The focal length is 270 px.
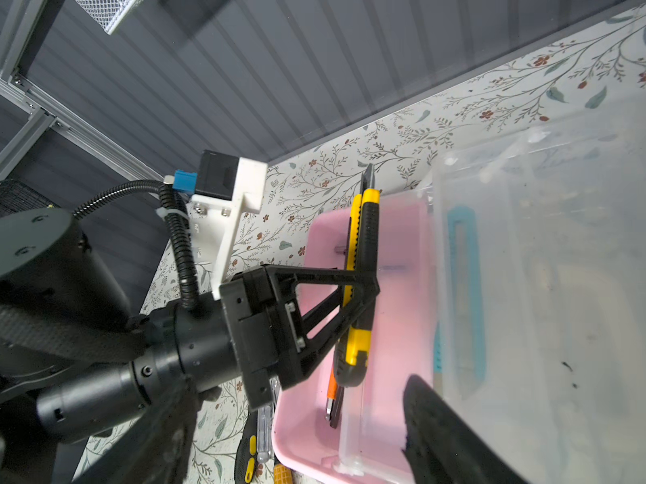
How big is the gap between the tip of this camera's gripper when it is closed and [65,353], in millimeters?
106

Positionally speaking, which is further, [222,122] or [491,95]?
[222,122]

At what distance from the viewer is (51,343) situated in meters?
0.106

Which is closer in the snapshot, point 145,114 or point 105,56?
point 105,56

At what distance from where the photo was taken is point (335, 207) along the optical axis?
1.557 feet

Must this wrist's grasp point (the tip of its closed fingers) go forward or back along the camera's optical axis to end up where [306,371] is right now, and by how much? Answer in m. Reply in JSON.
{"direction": "forward", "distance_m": 0.064}

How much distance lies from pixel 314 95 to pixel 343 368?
49.5cm

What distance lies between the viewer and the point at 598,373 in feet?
0.786

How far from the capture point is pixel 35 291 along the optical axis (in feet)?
0.327

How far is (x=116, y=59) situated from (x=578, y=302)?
78.2 cm

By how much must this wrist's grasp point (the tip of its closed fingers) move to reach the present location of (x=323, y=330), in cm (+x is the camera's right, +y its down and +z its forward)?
(0.9, 0.4, 8.0)

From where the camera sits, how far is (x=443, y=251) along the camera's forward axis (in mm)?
208

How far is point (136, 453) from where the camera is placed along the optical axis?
2.37 inches

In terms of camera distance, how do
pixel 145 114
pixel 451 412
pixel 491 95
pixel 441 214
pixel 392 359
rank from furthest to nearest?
pixel 145 114 > pixel 491 95 > pixel 392 359 > pixel 441 214 > pixel 451 412

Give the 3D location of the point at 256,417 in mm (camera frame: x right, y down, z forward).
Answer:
(-90, 220, 363)

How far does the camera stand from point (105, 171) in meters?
0.694

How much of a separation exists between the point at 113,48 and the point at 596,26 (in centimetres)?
76.1

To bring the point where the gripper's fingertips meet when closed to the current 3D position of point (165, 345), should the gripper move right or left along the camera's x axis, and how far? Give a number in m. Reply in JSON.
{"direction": "left", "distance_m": 0.081}

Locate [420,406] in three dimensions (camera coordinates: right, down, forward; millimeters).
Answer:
(29, 46, 85)

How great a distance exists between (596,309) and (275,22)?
0.530m

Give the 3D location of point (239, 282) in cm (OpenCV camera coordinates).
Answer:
(-4.5, 2.0, 14.3)

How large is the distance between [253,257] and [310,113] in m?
0.310

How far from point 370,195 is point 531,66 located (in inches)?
14.56

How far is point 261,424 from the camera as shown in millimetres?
352

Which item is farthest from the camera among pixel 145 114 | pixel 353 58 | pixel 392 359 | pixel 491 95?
pixel 145 114

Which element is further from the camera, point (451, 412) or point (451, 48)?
point (451, 48)

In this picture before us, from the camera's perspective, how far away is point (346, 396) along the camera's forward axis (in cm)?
23.6
